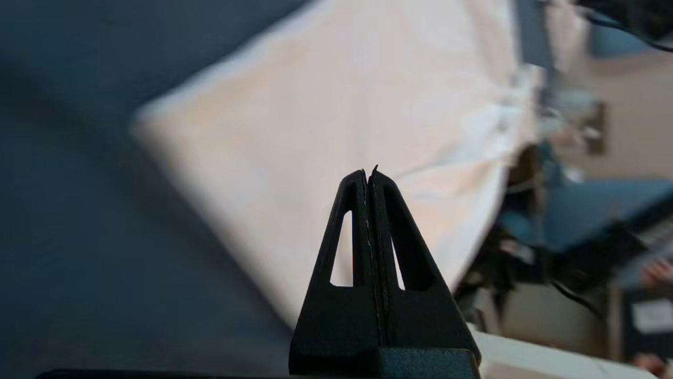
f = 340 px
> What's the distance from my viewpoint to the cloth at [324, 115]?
8.1 inches
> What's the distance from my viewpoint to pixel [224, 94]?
6.0 inches
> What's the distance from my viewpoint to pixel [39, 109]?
4.1 inches
